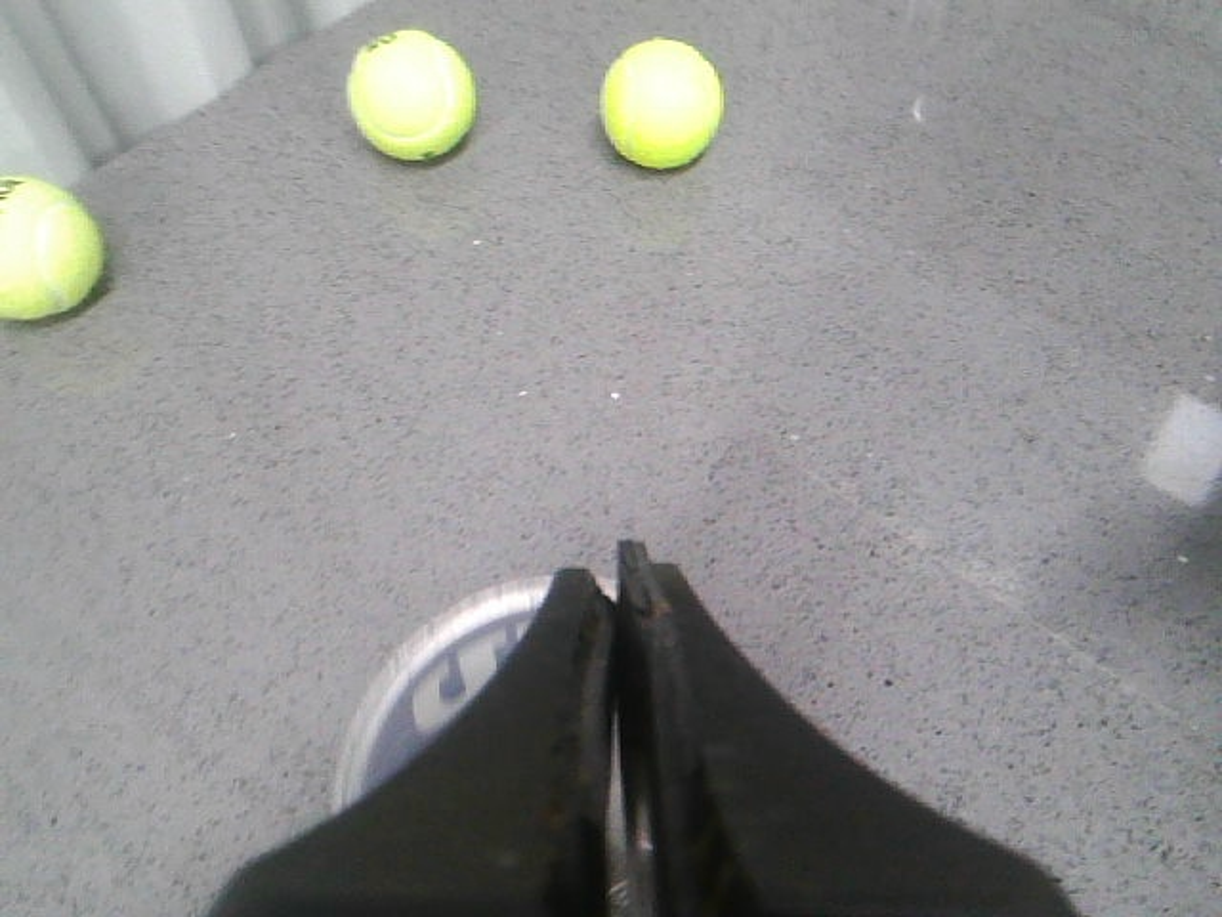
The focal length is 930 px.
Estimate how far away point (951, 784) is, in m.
0.355
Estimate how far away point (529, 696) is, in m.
0.087
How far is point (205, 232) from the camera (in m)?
0.520
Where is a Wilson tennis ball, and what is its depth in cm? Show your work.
Position in the image: (663, 104)
Opposite edges: (616, 149), (705, 59)
Size in pixels = √((705 − 616)² + (149 − 59)²) = 127 px
True size ≈ 6.6 cm
Distance from the camera = focal length × true size ÷ size in pixels = 930 × 6.6 ÷ 127 = 48.3 cm
